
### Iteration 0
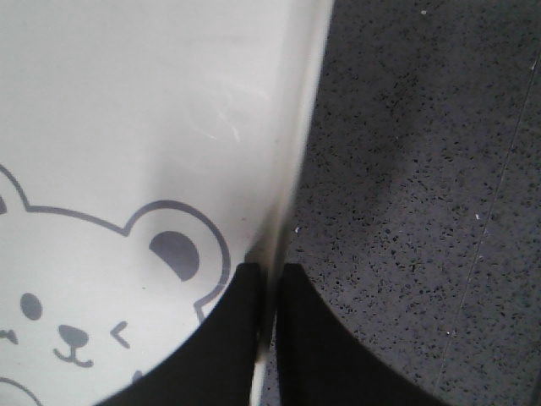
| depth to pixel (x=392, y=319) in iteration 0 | 25.8 cm |

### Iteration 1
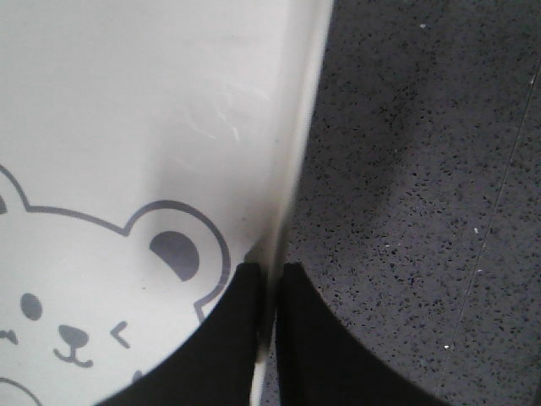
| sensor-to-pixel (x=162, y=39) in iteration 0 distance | 11.5 cm |
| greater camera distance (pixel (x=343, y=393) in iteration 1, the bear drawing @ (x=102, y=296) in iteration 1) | the bear drawing @ (x=102, y=296) in iteration 1 |
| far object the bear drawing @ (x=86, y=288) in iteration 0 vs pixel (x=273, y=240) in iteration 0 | the bear drawing @ (x=86, y=288) in iteration 0 |
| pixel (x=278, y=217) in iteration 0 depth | 12.3 cm |
